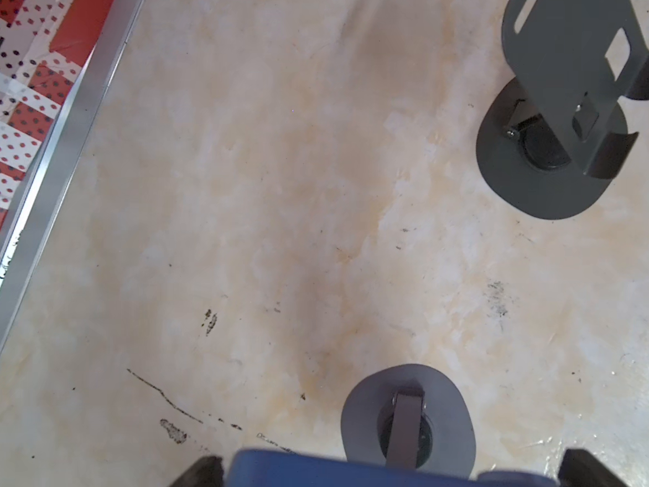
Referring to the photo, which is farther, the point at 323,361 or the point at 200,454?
the point at 200,454

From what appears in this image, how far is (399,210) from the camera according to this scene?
234 millimetres

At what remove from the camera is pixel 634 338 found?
0.185 m

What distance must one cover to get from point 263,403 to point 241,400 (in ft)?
0.051

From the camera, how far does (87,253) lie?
0.302 m

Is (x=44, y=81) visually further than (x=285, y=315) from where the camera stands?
Yes

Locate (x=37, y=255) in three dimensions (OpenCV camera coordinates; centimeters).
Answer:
(-20.4, 1.0, 31.7)

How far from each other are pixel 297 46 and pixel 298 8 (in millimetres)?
24

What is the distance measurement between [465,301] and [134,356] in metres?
0.231

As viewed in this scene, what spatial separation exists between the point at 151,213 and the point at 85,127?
82 mm

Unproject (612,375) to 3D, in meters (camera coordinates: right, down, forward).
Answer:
(0.169, 0.073, 0.188)

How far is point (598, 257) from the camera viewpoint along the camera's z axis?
7.67 inches

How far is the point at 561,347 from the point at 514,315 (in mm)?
33

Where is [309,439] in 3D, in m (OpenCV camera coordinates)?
(-0.008, 0.121, 0.242)

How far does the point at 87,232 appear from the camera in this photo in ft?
0.995

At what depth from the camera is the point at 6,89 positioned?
1.067 ft

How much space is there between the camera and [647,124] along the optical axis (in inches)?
7.55

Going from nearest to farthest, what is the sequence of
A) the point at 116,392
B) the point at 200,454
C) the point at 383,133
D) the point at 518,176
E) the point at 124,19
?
the point at 518,176
the point at 383,133
the point at 200,454
the point at 116,392
the point at 124,19

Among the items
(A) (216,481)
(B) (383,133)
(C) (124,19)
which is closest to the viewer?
(A) (216,481)

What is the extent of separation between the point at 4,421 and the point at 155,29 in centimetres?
28.8

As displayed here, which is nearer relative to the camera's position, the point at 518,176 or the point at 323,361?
the point at 518,176

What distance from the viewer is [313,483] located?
0.207 ft

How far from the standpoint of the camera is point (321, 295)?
0.807ft
